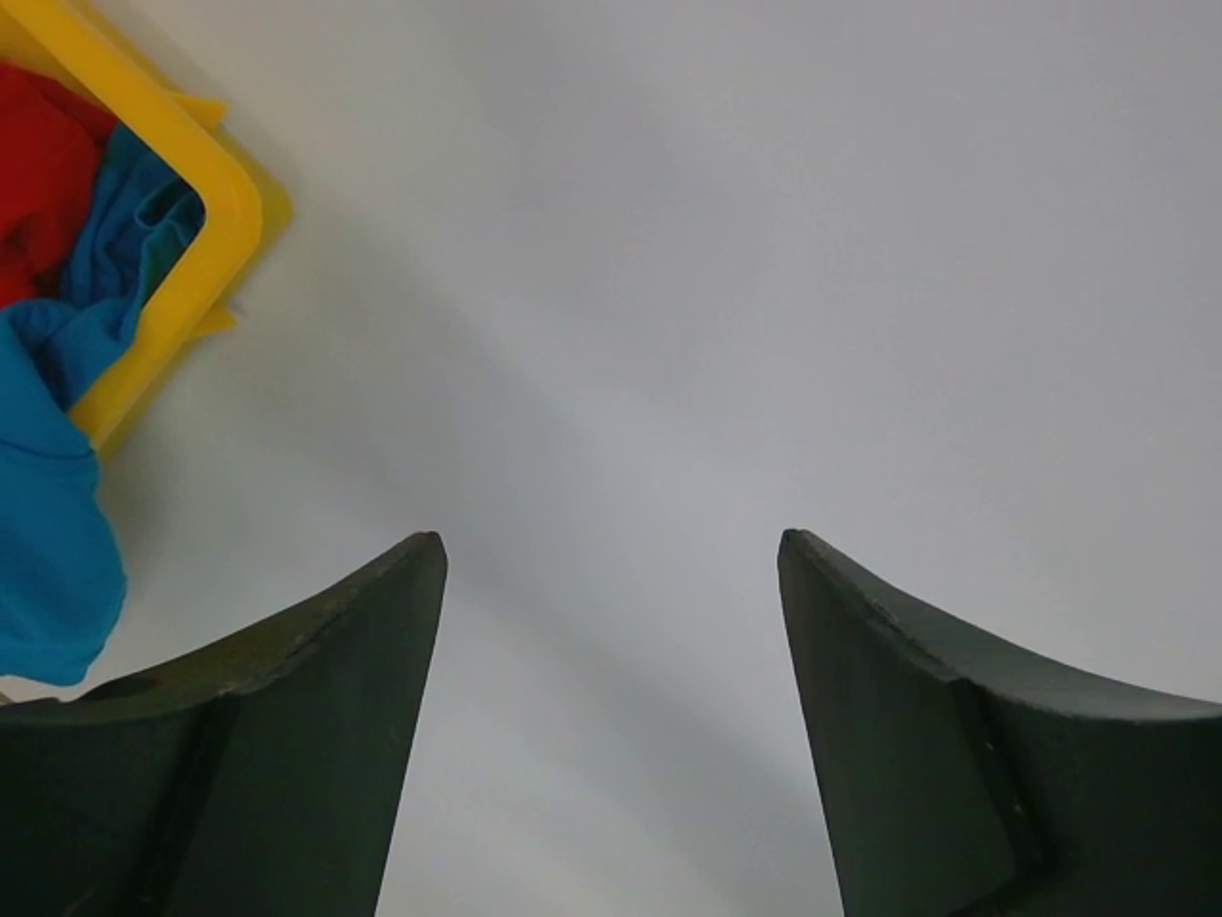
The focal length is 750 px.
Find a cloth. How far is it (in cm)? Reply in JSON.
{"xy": [52, 132], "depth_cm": 23.1}
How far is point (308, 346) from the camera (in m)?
0.29
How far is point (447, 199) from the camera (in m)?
0.27
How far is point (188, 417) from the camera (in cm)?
30.5
